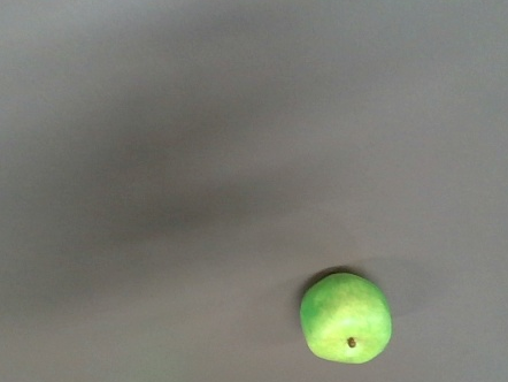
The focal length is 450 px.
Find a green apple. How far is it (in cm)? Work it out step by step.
Pixel: (345, 316)
Endpoints: (300, 318), (391, 318)
Size in the image = 391 - 300 = 91 px
Actual size: about 7.8 cm
Distance = focal length * actual size / size in the image = 450 * 7.8 / 91 = 38.6 cm
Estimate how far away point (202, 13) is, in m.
0.292
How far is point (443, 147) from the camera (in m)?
0.354
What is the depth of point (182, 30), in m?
0.297
